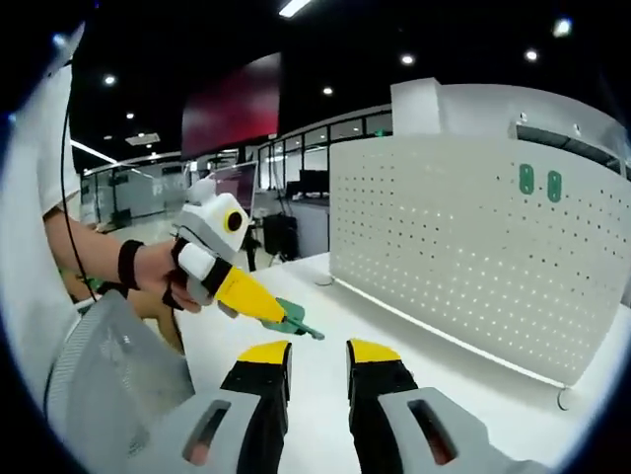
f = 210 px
Would the point at (x=352, y=261) be farther from the viewpoint than the point at (x=370, y=123)?
no

The point at (x=431, y=86) from the point at (x=223, y=322), distance? (in inches) Reply in plain English.
The actual distance between the point at (x=431, y=86) and the point at (x=223, y=322) is close to 120.5 inches.

Please tell me the depth of the point at (x=223, y=322) as seen from the camera. (in inches) Reply in plain English.
In this image, the depth of the point at (x=223, y=322) is roughly 15.4 inches.

Pick the farther one: the point at (x=425, y=351) or the point at (x=431, y=86). Reply in plain English.
Between the point at (x=425, y=351) and the point at (x=431, y=86), the object deeper in the scene is the point at (x=431, y=86).

Q: distance between the point at (x=166, y=369) and the point at (x=425, y=351)? (in inches) Reply in plain English.
As the crow flies, the point at (x=166, y=369) to the point at (x=425, y=351) is 17.2 inches.

